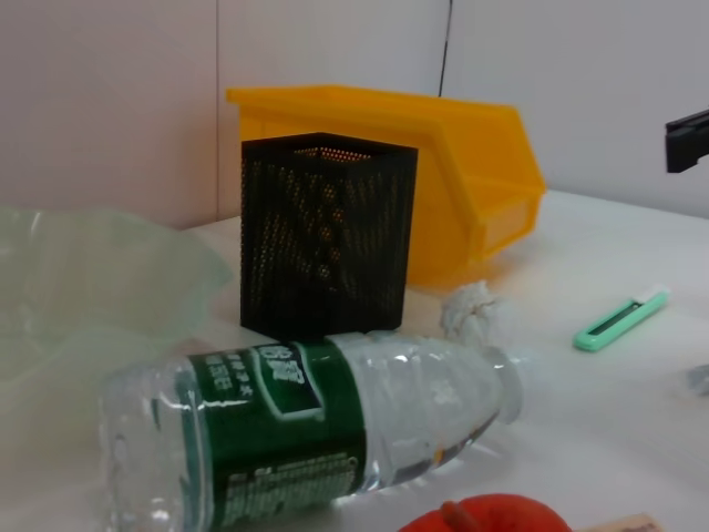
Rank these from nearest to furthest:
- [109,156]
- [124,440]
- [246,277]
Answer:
1. [124,440]
2. [246,277]
3. [109,156]

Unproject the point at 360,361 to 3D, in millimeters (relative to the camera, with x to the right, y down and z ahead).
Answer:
(5, 33, 236)

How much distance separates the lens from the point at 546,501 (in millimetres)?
267

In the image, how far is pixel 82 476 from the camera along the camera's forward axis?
264 mm

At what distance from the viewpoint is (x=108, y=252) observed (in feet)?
1.30

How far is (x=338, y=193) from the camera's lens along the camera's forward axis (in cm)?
33.1

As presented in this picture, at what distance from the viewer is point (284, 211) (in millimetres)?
353

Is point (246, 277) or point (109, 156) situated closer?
point (246, 277)

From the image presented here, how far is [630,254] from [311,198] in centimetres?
37.6

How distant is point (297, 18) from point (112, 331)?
40.1cm

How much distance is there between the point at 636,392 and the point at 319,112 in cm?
27.2

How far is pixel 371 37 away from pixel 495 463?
0.57 meters

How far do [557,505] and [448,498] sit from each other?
4.3cm

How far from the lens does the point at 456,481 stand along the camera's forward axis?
0.901 ft

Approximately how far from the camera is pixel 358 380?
0.758ft

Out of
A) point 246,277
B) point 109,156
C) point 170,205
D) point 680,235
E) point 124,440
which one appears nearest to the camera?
point 124,440

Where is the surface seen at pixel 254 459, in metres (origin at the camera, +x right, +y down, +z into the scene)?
(-0.028, 0.058, 0.208)

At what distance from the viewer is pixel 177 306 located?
353mm

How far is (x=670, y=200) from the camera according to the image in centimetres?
78.4

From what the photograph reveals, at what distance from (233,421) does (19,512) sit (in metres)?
0.10

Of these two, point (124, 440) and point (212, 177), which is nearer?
point (124, 440)

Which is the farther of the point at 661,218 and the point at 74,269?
the point at 661,218

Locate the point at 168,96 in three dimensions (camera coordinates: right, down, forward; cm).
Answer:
(-14.1, -13.7, 53.9)
